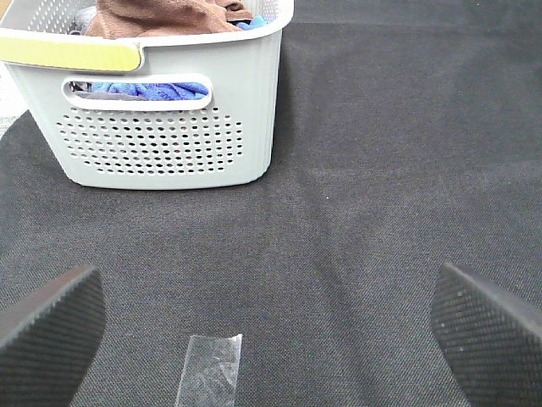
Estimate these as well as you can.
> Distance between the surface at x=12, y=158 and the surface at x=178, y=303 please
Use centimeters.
about 28.7cm
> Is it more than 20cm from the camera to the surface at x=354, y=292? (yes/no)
yes
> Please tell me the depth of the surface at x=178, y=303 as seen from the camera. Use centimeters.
about 38.6cm
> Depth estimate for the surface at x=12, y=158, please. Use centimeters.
about 50.2cm
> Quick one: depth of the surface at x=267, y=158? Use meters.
about 0.470m
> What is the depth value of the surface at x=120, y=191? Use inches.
about 18.6in
